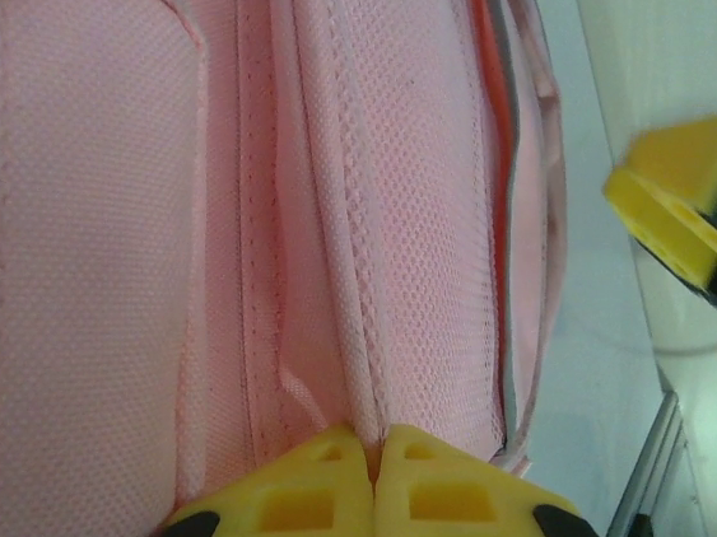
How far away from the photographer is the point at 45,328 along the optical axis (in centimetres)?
7.2

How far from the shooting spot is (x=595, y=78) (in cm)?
57.1

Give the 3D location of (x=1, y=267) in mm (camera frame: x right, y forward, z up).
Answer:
(-49, 69, 0)

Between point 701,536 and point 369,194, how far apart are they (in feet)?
2.651

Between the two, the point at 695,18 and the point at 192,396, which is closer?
the point at 192,396

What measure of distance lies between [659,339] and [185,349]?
682 millimetres

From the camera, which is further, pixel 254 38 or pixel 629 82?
pixel 629 82

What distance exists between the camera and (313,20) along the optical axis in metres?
0.097

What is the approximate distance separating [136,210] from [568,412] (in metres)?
0.385

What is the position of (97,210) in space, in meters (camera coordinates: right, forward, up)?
(-0.041, 0.078, 0.009)

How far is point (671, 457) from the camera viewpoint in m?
0.591

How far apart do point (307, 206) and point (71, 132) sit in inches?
1.62

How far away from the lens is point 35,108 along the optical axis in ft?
0.245

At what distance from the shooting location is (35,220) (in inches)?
2.85

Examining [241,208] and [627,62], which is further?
[627,62]

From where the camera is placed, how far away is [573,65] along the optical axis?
0.489 metres

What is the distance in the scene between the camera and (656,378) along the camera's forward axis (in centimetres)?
58.2

